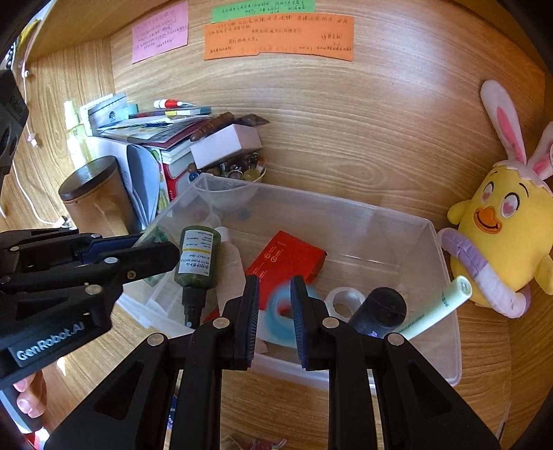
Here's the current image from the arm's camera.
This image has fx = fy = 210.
Operator: Find the depth of the spot at column 427, row 345. Report lengths in inches.
Robot: 5.9
Operator: Is the spot at column 336, row 92 less than 6 inches from the camera?
Robot: No
Operator: Which is further into the scene, the spot at column 291, row 349 or the spot at column 238, row 302?
Robot: spot at column 291, row 349
Operator: How distant is the spot at column 238, row 302 from the spot at column 176, row 189, in inches?
Robot: 9.1
Operator: What is the distance between the camera and the spot at column 420, row 245, in inches?
Robot: 7.3
Operator: camera distance: the spot at column 317, row 230 less than the spot at column 176, row 189?
Robot: Yes
